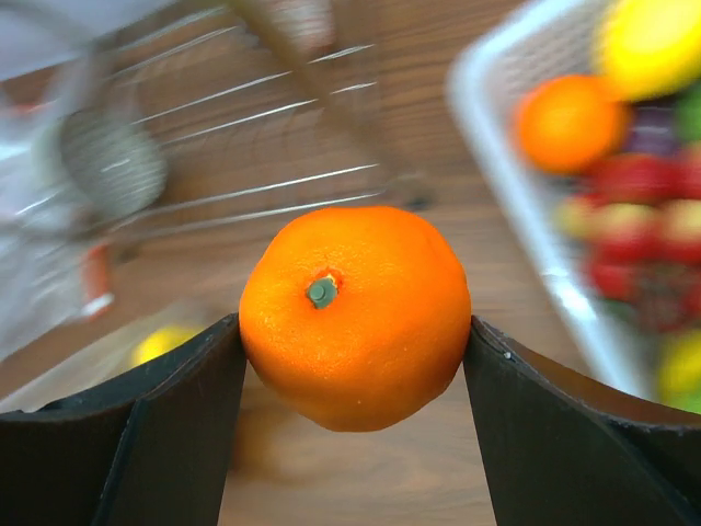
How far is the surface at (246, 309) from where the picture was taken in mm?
128 millimetres
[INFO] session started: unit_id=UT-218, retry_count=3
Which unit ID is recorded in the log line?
The recorded unit ID is UT-218.
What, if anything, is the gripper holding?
The gripper is holding an orange, round fruit-like object with a green stem spot.
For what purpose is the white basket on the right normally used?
Holding and storing items.
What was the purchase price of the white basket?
The price of the basket cannot be determined from the photo.
